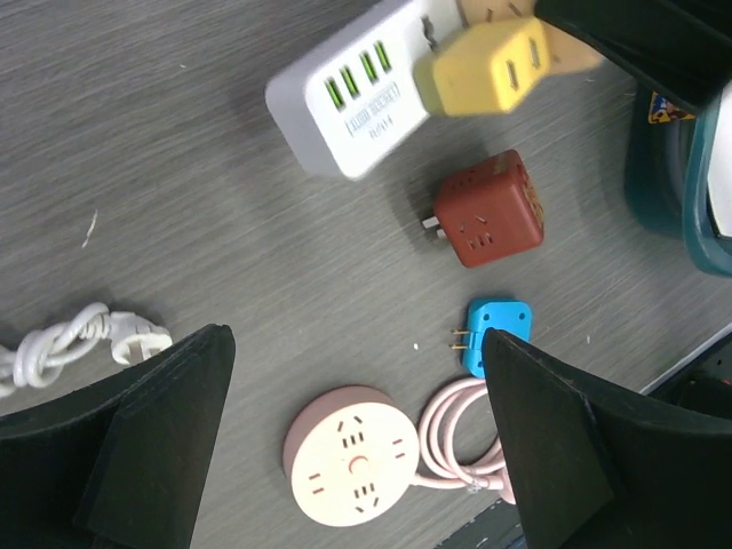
farther of the surface at (625, 475) and the surface at (96, 127): The surface at (96, 127)
estimated depth of the surface at (620, 351): 44.9 centimeters
the surface at (233, 48) depth (from camera): 27.4 centimeters
the surface at (527, 37) depth from viewpoint: 18.5 centimeters
sensor-to-surface at (211, 357) distance: 12.5 centimeters
the surface at (96, 127) / the surface at (211, 357) distance: 20.4 centimeters
the surface at (567, 263) z-depth: 40.3 centimeters
